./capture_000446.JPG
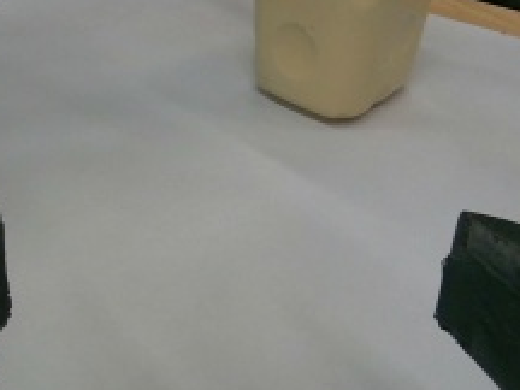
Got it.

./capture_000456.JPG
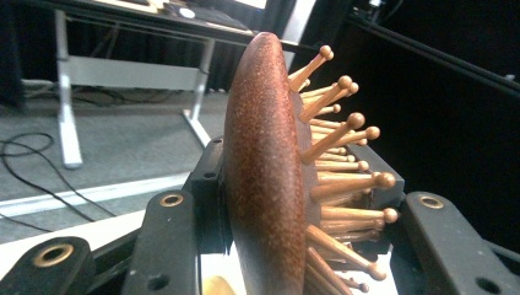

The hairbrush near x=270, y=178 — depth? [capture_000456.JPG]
6.5cm

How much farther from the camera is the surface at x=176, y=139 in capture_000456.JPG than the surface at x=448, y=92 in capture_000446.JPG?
132.5cm

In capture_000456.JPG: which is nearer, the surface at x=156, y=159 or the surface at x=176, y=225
the surface at x=176, y=225

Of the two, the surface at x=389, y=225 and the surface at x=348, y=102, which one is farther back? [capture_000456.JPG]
the surface at x=348, y=102

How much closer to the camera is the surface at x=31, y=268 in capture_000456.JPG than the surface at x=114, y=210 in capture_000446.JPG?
21.3cm

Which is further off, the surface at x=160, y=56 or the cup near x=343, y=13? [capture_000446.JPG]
the surface at x=160, y=56

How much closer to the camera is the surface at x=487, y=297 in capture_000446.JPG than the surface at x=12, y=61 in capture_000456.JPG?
109.7cm

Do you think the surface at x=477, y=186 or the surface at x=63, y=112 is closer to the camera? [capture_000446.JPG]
the surface at x=477, y=186

